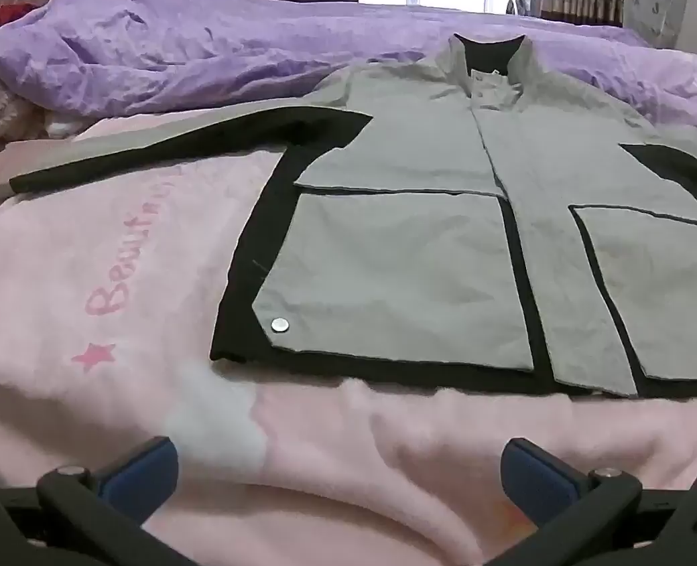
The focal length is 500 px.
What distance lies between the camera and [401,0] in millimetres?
3759

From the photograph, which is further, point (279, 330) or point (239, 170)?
point (239, 170)

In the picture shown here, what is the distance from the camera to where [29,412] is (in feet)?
0.96

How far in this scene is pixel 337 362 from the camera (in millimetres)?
306

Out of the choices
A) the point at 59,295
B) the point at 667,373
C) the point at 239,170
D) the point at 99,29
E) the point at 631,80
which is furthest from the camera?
the point at 99,29

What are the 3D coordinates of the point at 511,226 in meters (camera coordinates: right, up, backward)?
(0.143, 0.052, -0.423)

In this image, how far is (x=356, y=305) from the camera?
347mm

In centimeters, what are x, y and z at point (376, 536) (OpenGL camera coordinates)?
(1.6, -13.8, -24.7)

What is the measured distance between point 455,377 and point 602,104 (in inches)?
26.14

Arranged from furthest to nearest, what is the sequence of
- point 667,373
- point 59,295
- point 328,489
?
point 59,295, point 667,373, point 328,489

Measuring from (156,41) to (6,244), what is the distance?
0.67m

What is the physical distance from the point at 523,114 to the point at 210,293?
56.3cm

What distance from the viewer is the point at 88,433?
0.29m

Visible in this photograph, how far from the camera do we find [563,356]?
308mm

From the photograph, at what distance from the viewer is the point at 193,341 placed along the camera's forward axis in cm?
33.1

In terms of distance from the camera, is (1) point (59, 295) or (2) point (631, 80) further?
(2) point (631, 80)

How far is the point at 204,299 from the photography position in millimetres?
372

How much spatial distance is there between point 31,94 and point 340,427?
88.3 centimetres

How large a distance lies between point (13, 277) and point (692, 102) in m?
1.08

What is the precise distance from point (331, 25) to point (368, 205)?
72.5 cm

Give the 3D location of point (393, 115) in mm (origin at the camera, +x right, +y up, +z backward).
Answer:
(62, 236, -673)

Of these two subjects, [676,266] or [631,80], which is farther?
[631,80]

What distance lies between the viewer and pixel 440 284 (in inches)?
14.40
